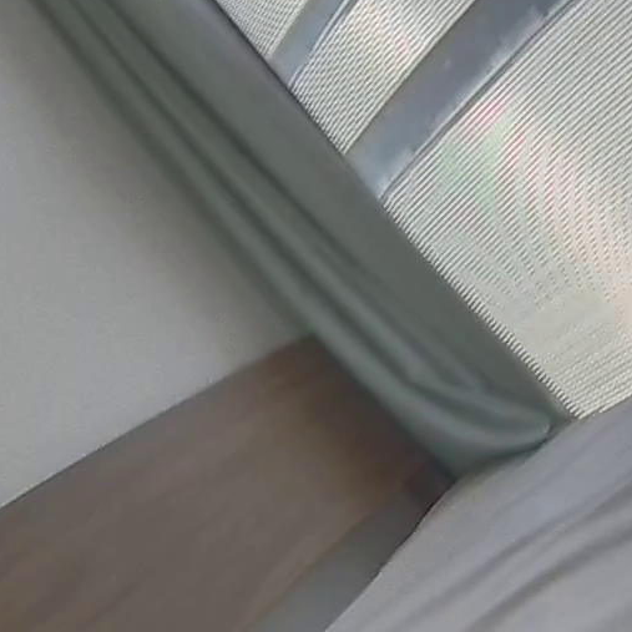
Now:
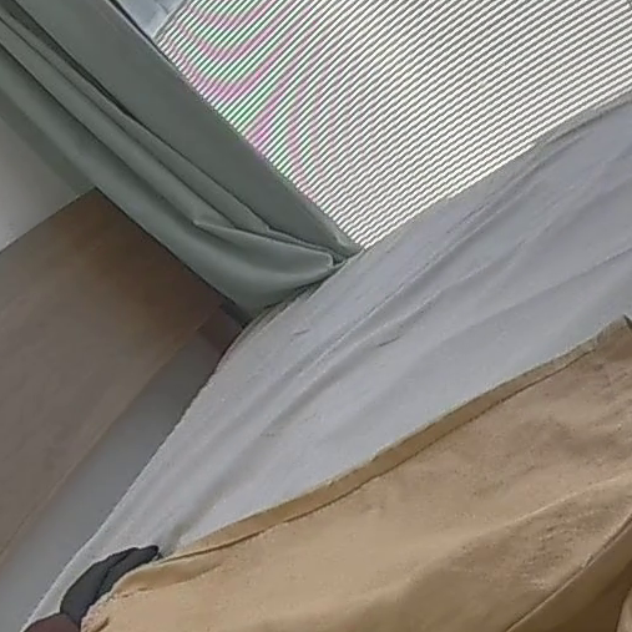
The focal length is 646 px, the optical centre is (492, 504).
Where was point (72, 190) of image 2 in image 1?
[290, 332]
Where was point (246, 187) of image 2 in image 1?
[464, 346]
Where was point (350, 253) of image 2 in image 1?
[568, 420]
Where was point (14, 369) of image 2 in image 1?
[211, 504]
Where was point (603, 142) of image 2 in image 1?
out of view
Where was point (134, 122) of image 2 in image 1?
[356, 272]
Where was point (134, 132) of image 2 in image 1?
[355, 281]
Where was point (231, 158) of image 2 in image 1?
[451, 315]
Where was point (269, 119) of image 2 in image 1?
[492, 278]
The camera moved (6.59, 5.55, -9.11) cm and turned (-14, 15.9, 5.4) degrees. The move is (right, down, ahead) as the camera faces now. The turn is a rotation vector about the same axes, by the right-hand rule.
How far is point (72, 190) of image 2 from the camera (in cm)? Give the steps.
In image 1: (290, 332)
Lens distortion: too large to triangulate
Depth by eye ≈ 118.1 cm
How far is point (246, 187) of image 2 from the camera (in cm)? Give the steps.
In image 1: (464, 346)
Lens distortion: too large to triangulate
Depth by eye ≈ 116.5 cm
